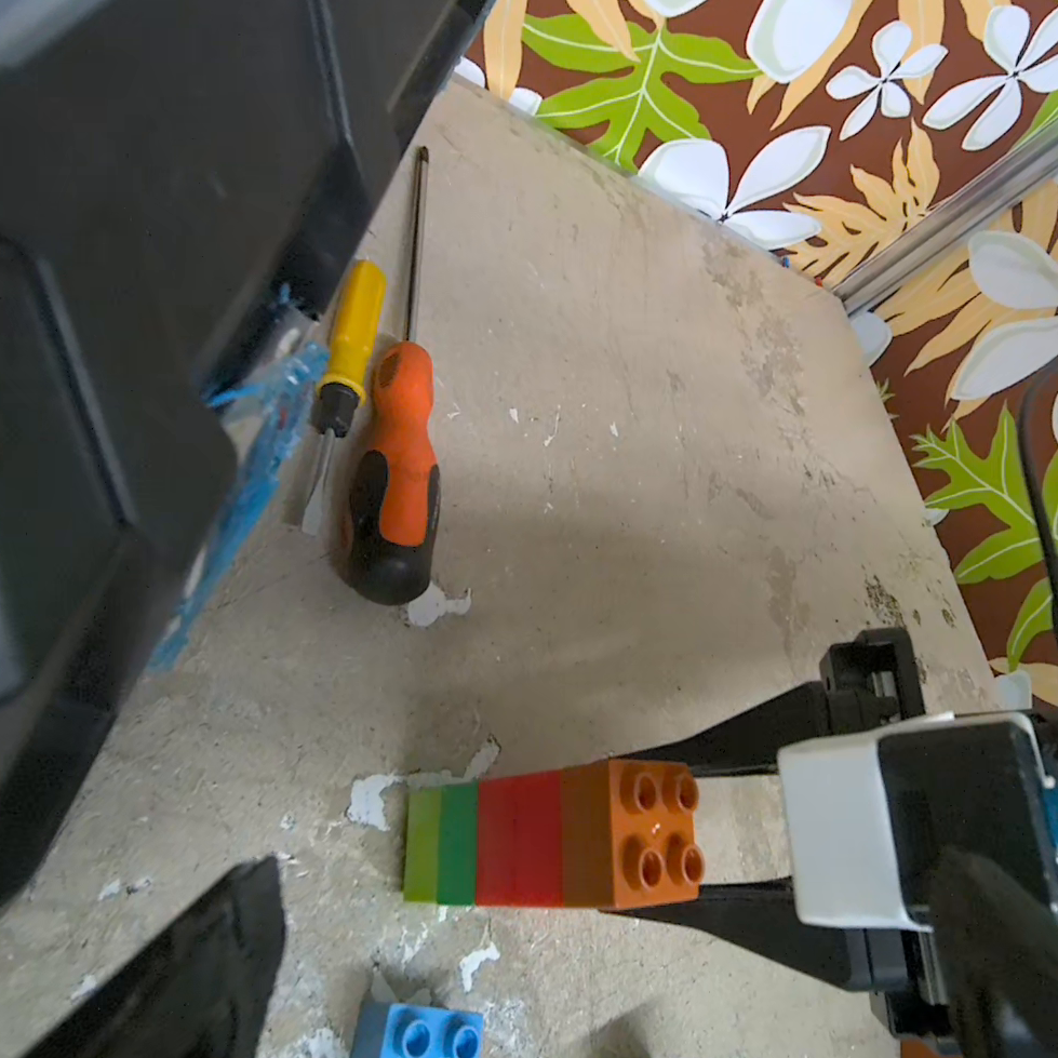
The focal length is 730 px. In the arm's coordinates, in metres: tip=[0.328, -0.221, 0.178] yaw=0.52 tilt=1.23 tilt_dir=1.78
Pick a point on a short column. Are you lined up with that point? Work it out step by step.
Short column: at (498, 840)
Where the gripper would land if lowered vertically: (212, 994)
Offset right in the picture: about 0.050 m
Offset up in the picture: about 0.035 m
Picture right, in the arm's axes = (cos(yaw), sin(yaw)) = (cos(0.52), sin(0.52)) = (0.868, 0.497)
Picture up, in the arm's axes = (-sin(yaw), cos(yaw)) = (-0.497, 0.868)
Move = offset right * picture right + offset up * picture up = 0.050 * (0.868, 0.497) + 0.035 * (-0.497, 0.868) = (0.026, 0.055) m
Target = tip + move = (0.328, -0.221) + (0.026, 0.055) = (0.354, -0.166) m
Length of the move = sqrt(0.026^2 + 0.055^2) = 0.061 m
Lined up (within 0.02 m)? 0.061 >= 0.02, so no
